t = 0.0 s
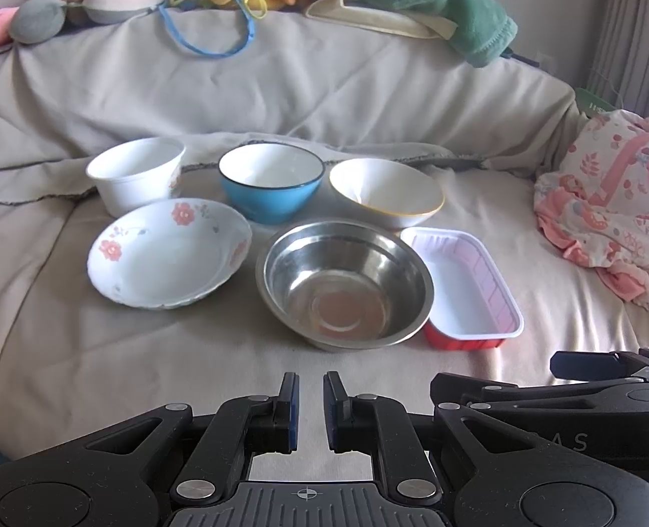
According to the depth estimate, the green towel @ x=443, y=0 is 0.546 meters from the camera.
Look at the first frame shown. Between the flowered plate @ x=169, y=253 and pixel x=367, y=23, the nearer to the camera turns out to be the flowered plate @ x=169, y=253.
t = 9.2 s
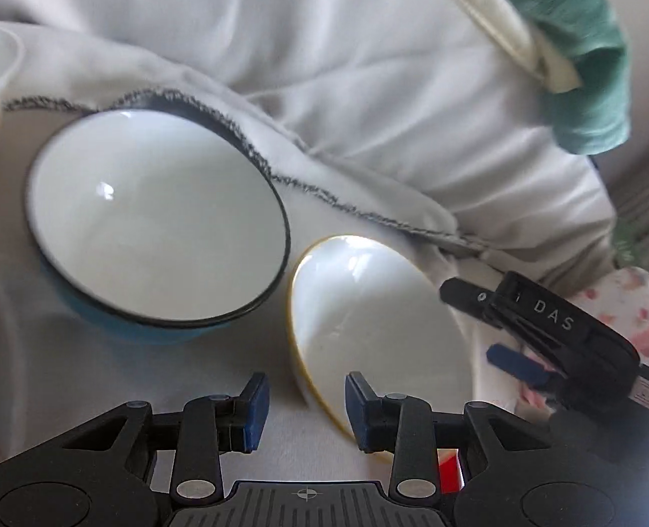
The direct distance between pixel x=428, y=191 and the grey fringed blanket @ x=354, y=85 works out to 0.198 meters.
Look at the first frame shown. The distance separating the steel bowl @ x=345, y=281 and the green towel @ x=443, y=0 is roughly 0.565 meters.
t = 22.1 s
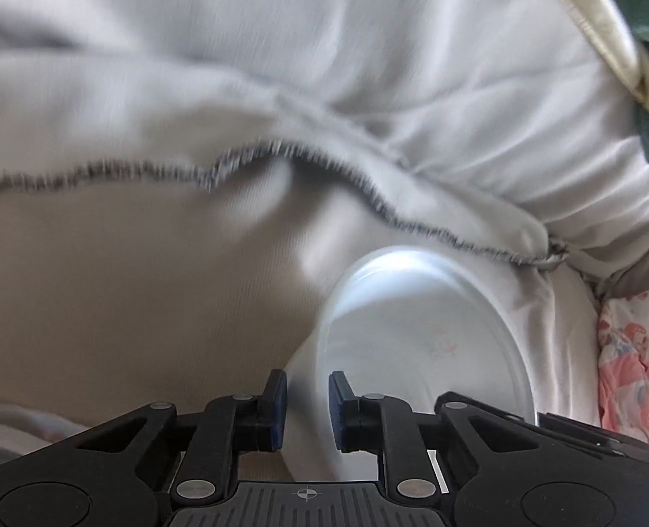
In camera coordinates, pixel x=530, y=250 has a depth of 0.419 meters.
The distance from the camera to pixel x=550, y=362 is 0.345 meters.
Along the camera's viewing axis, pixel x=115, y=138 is 0.213 meters out.
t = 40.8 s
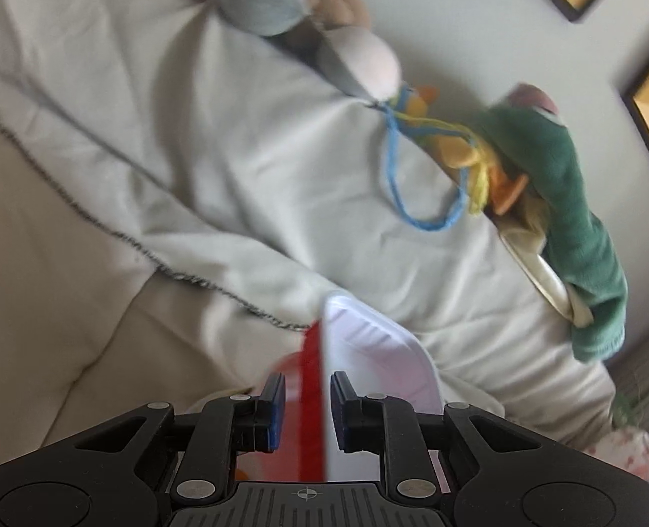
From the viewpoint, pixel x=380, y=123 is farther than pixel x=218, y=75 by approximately 0.073 meters.
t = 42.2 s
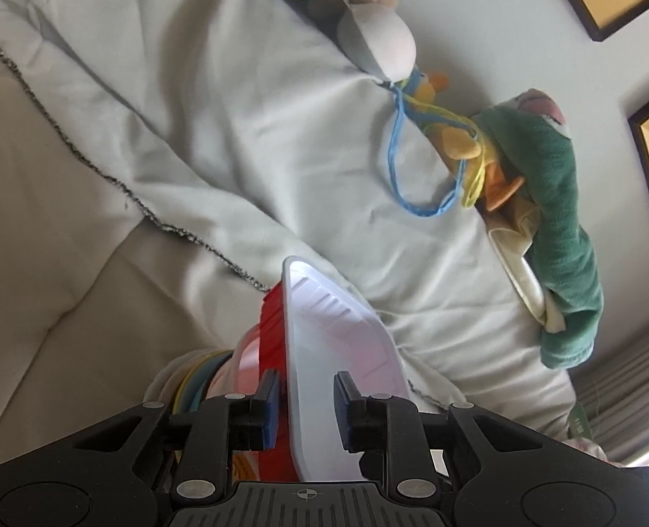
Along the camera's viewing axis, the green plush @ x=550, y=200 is 0.534 meters out.
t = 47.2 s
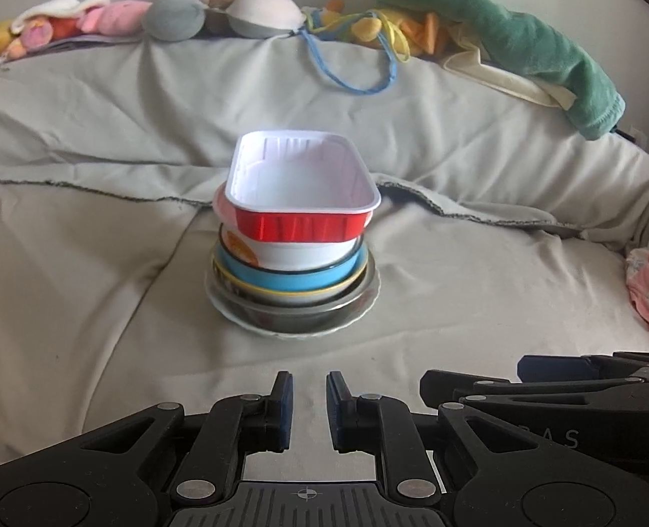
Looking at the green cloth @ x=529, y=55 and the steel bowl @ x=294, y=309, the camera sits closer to the steel bowl.
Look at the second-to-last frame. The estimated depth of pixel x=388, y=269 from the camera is 0.616 meters.
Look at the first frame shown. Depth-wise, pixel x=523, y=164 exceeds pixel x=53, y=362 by 0.508 meters.
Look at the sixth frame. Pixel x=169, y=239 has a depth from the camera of 0.521 meters.
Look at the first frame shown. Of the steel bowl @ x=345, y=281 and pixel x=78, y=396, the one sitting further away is the steel bowl @ x=345, y=281.
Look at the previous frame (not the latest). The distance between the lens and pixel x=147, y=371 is 0.292 meters.
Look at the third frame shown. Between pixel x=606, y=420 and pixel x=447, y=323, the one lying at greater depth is pixel x=606, y=420.
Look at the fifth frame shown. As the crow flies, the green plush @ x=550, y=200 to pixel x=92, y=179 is 0.652 meters.
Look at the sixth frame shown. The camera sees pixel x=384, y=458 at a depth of 0.070 meters.
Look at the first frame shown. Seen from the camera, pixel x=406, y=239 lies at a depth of 0.458 meters.
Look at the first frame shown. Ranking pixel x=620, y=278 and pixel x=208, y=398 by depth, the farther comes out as pixel x=620, y=278.
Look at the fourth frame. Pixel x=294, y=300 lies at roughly 0.520 meters from the camera.
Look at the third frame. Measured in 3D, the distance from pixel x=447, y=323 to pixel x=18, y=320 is 0.228 meters.
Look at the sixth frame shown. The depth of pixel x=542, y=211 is 0.730 meters.
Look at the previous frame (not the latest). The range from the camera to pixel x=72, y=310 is 0.276 meters.
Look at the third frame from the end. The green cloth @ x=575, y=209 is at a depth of 0.512 meters.
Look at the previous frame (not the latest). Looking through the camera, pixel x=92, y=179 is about 0.353 meters away.
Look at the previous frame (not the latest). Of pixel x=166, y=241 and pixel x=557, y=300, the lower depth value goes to pixel x=166, y=241.
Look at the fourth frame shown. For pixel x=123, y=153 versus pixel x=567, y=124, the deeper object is pixel x=567, y=124.
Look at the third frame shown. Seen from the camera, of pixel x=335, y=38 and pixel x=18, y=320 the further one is pixel x=335, y=38.
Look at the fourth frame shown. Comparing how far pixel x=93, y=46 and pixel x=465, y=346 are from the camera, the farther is pixel x=465, y=346.
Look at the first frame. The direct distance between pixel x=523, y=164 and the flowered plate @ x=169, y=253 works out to 0.807 meters.
